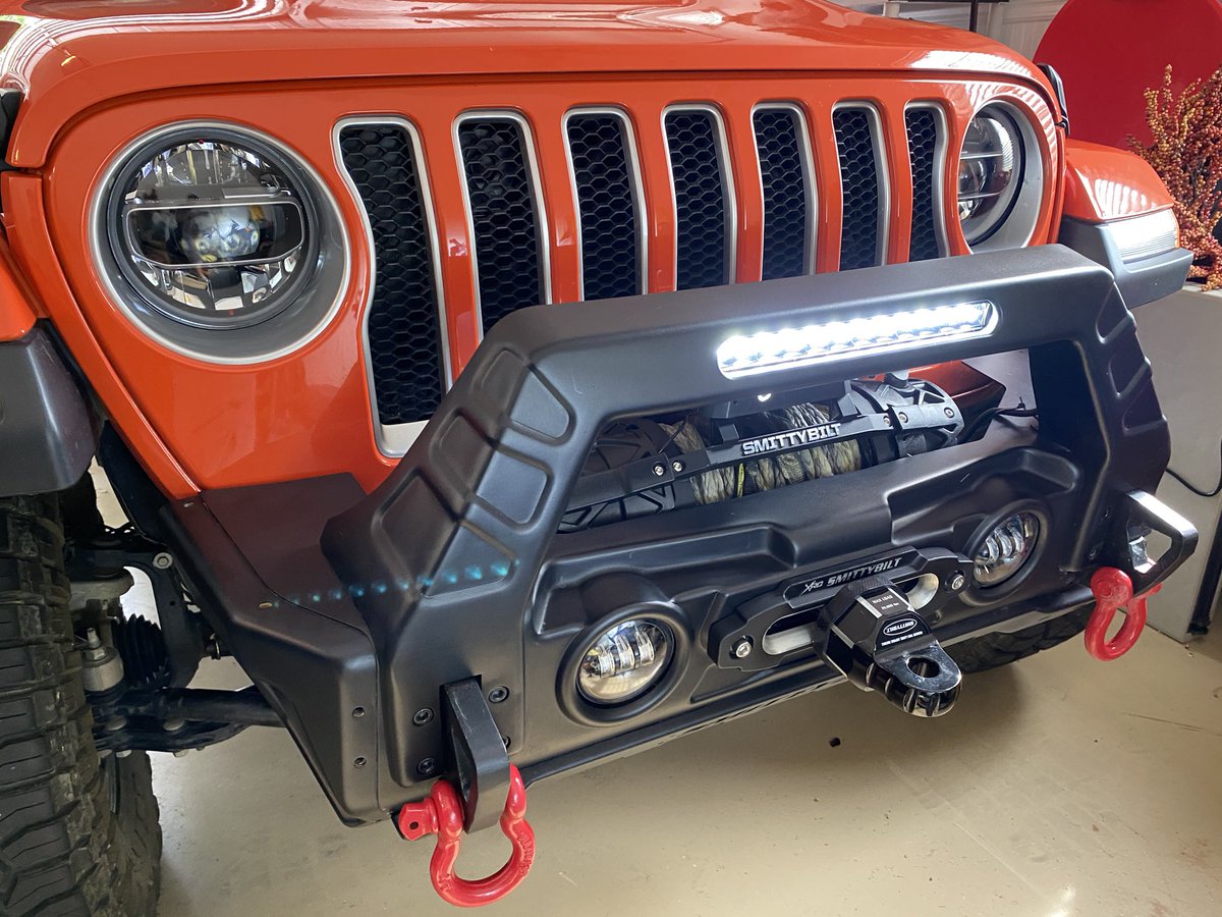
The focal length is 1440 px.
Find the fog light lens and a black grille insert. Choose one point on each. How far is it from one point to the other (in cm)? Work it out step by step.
Fog light lens: pixel (624, 661), depth ≈ 139.8 cm
Black grille insert: pixel (398, 274), depth ≈ 150.1 cm
Offset across the image ≈ 45.4 cm
Depth offset = 150.1 - 139.8 = 10.3 cm
Total distance = √(offset across the image² + depth offset²) = √(45.4² + 10.3²) = 46.6 cm
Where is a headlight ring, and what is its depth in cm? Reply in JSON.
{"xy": [220, 243], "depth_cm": 139.5}
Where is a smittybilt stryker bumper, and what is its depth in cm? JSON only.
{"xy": [709, 569], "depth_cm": 143.8}
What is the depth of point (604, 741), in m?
1.449
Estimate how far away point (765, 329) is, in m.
1.293
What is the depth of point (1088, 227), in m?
1.865
